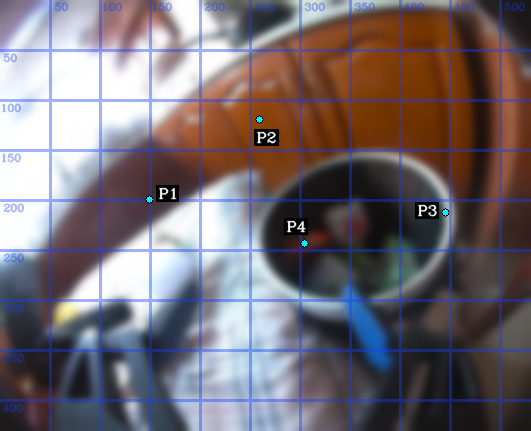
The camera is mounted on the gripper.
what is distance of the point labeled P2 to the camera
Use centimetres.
66.3

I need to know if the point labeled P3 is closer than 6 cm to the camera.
no

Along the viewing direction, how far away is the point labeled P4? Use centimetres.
23.8

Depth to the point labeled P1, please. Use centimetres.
140.5

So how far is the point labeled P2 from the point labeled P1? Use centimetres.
118.9

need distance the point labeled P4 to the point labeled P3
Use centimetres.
16.0

